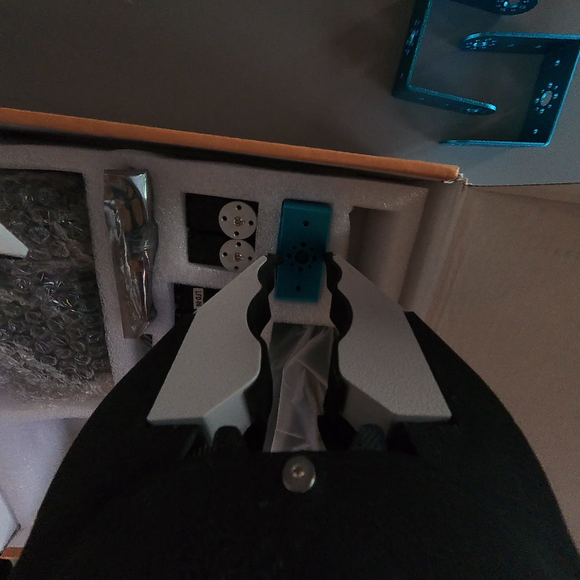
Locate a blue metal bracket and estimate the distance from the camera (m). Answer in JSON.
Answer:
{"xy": [303, 236], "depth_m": 0.146}

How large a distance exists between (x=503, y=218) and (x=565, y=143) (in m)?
0.141

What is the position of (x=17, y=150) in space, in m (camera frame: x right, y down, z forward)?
(-0.124, -0.064, 0.132)

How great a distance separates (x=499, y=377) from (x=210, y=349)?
158 mm

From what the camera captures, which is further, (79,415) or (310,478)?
(79,415)

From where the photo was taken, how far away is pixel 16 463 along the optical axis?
233 millimetres

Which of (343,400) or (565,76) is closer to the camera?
(343,400)

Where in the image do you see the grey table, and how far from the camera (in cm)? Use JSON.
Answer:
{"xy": [223, 39], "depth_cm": 16.7}

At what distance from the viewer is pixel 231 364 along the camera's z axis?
78 mm

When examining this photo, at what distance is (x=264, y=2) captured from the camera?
159 mm

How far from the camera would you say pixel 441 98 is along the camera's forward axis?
0.159 metres

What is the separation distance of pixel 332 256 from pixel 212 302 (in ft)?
0.189

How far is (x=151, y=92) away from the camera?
17.9cm

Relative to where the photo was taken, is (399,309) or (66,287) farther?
(66,287)

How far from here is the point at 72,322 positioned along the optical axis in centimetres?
17.3

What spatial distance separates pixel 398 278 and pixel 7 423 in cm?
29.9

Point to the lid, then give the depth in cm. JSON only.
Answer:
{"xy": [545, 308], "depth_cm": 12.9}

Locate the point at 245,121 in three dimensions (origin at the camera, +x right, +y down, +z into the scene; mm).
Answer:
(-30, -114, 186)

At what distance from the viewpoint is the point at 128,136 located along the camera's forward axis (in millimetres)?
116

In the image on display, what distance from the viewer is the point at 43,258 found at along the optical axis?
0.511 ft
